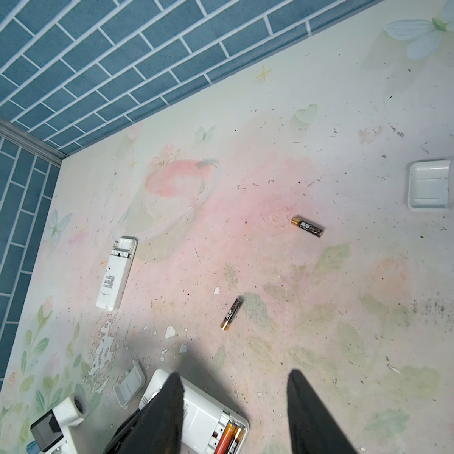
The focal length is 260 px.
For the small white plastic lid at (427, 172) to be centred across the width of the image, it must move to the left.
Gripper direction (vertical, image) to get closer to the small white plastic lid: up.
